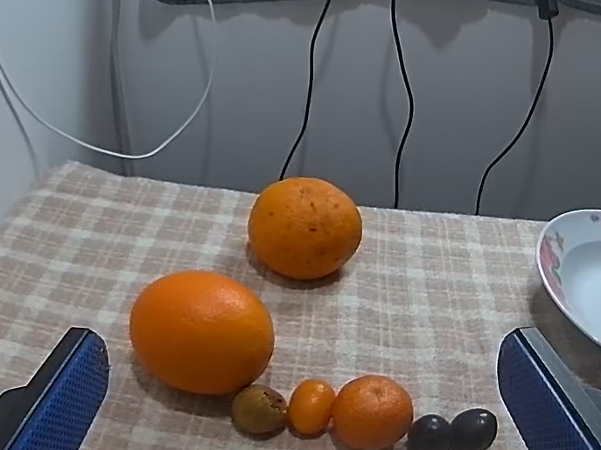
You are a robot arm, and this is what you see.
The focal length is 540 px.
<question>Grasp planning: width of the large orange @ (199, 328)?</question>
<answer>7.1cm</answer>
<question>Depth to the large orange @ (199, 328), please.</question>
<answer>24.1cm</answer>
